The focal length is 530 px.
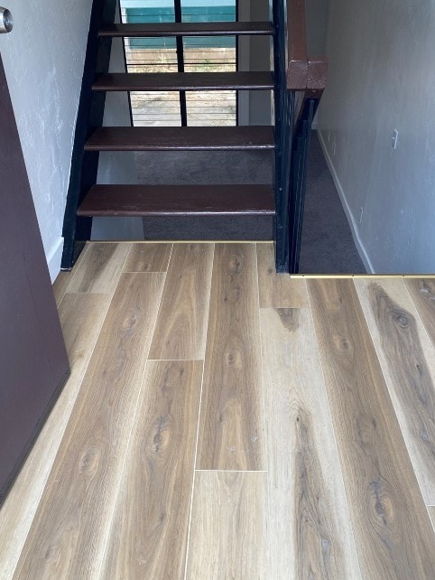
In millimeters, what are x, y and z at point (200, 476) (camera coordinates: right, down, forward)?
(-40, 452, 1309)

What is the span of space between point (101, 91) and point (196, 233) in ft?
12.1

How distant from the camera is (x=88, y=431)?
4.72 feet

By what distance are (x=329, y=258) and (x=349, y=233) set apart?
14.5 inches

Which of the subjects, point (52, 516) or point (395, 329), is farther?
point (395, 329)

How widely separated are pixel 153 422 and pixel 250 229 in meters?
4.84

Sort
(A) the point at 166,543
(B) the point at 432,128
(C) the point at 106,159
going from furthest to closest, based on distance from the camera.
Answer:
(C) the point at 106,159
(B) the point at 432,128
(A) the point at 166,543

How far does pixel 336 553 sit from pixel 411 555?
16 centimetres

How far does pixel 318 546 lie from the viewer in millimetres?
1153

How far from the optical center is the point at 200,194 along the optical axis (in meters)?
2.37

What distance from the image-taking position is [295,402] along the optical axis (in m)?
1.50

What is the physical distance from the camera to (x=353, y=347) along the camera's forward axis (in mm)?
1696

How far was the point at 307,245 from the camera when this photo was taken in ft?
18.8

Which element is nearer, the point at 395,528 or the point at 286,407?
the point at 395,528

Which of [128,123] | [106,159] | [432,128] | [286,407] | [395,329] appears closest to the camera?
[286,407]

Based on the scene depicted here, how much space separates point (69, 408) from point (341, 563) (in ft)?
2.67

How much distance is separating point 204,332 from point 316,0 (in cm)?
658

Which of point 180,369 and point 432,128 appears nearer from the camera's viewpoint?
point 180,369

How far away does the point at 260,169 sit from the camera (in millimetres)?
7155

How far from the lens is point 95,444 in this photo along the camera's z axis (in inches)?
55.2

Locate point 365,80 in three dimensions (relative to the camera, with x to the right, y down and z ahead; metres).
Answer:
(1.27, -1.80, 4.48)

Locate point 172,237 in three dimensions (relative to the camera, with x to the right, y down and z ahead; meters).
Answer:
(-0.52, -0.62, 6.22)

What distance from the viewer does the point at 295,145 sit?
6.15 ft
